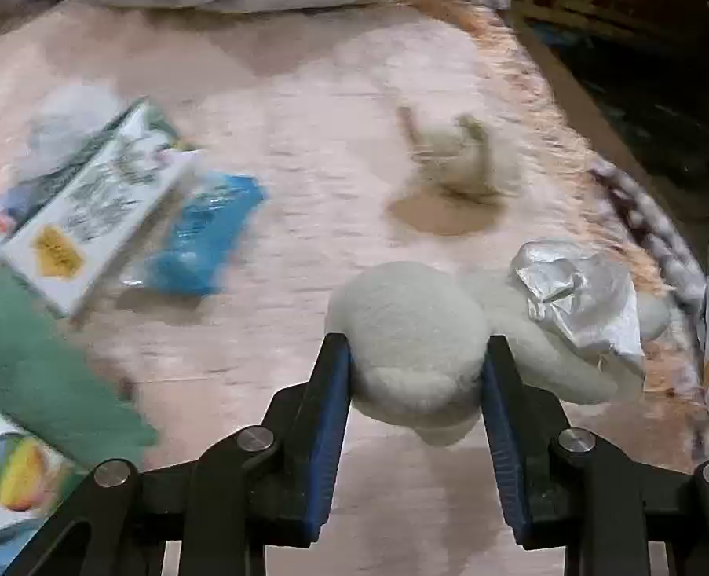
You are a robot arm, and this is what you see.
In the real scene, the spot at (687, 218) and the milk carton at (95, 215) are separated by 1318 mm, point to point.
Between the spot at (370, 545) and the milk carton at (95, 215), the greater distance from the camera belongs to the milk carton at (95, 215).
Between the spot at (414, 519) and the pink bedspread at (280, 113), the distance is 251 mm.
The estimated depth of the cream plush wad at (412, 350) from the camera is 110 mm.
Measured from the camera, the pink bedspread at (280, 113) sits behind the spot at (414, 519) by 114 mm.
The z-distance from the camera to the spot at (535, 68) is 354 mm.
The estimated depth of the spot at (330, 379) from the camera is 103 mm.
